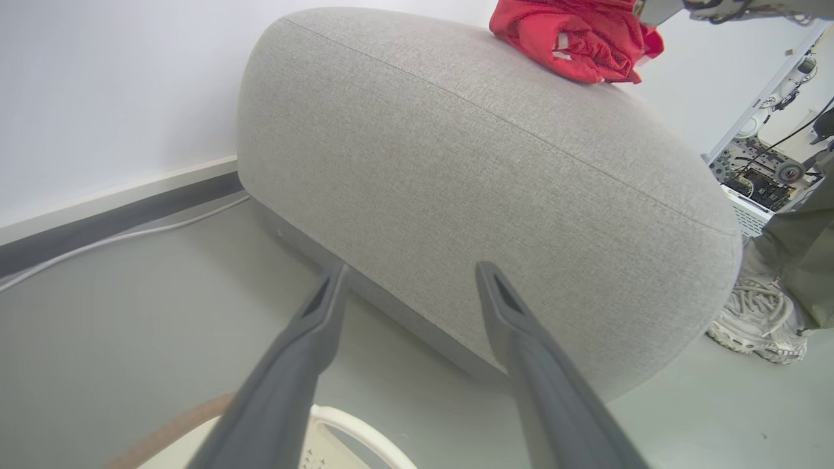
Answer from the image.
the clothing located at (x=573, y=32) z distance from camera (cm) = 34.4
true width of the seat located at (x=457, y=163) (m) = 0.330
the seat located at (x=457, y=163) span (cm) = 53.1
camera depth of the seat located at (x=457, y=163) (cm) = 28.0
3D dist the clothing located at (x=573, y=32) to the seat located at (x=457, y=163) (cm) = 22.4
